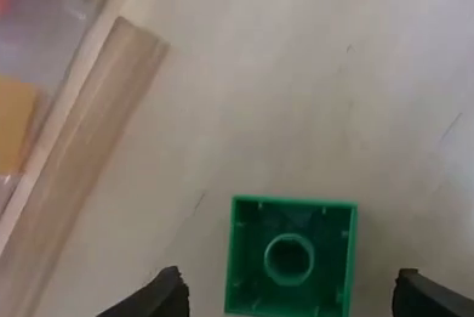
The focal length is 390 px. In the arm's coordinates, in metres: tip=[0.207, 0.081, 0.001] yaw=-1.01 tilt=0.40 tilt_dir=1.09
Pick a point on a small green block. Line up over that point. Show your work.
Small green block: pixel (291, 261)
Going straight down, the gripper lands at: (296, 281)
Gap right in the image ≈ -0.002 m
Gap up in the image ≈ 0.006 m
Image right, in the arm's axes = (cos(yaw), sin(yaw)) = (cos(-1.01), sin(-1.01)) = (0.532, -0.847)
Image up, in the arm's axes = (-sin(yaw), cos(yaw)) = (0.847, 0.532)
Move = gap right · image right + gap up · image up = -0.002 · (0.532, -0.847) + 0.006 · (0.847, 0.532) = (0.004, 0.005) m
Target = tip + move = (0.207, 0.081) + (0.004, 0.005) = (0.211, 0.086) m
Length of the move = √(0.004² + 0.005²) = 0.006 m
Lined up before the move (within 0.02 m)? 0.006 < 0.02, so yes
